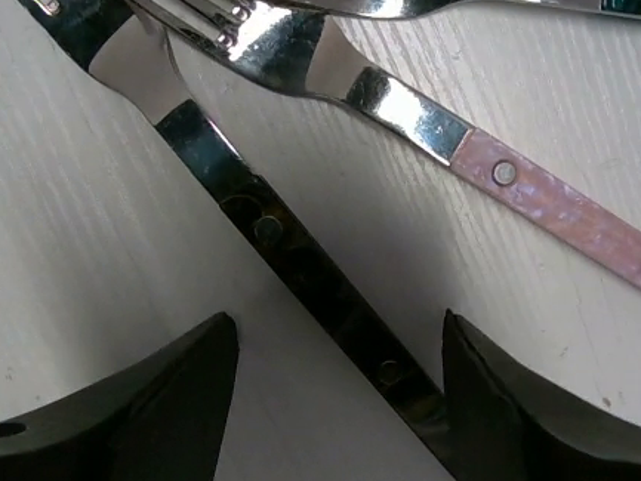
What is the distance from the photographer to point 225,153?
14.0 centimetres

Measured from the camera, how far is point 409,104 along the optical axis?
0.137 meters

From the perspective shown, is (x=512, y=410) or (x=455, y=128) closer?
(x=512, y=410)

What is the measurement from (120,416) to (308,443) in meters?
0.084

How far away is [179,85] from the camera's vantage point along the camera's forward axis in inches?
5.53

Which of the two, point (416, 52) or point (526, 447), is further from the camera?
point (416, 52)

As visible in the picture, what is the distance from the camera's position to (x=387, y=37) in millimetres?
138

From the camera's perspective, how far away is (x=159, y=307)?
0.151 meters

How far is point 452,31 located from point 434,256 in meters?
0.055

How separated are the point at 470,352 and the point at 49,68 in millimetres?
116

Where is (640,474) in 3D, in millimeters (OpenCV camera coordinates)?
(25, 18, 42)

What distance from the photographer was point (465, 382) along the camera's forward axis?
0.112 m

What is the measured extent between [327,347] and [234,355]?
2.4cm

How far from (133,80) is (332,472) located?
0.372 feet

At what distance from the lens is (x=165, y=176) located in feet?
0.477

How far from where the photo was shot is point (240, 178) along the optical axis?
0.461 feet

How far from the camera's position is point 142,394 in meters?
0.092

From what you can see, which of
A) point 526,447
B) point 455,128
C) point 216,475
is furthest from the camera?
point 216,475

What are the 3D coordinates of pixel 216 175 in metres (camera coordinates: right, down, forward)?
(-0.024, -0.015, 0.141)

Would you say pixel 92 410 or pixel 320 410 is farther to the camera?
pixel 320 410

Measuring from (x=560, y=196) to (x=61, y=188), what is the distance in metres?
0.121

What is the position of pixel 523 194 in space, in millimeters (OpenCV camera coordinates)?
(48, -11, 135)

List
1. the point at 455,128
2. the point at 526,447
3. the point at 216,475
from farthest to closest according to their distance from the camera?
the point at 216,475, the point at 455,128, the point at 526,447
